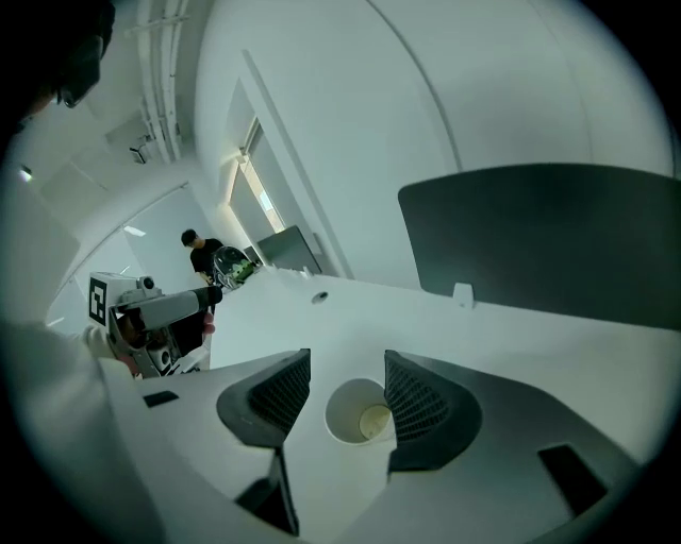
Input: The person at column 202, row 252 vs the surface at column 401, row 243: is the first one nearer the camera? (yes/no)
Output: No
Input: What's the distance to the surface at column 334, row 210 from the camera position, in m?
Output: 0.533 m
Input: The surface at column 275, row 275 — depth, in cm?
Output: 107.9 cm
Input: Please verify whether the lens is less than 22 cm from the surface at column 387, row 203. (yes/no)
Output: No
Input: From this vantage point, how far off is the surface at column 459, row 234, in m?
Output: 0.214 m
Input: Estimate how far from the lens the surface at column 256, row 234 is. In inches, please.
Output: 69.2 in
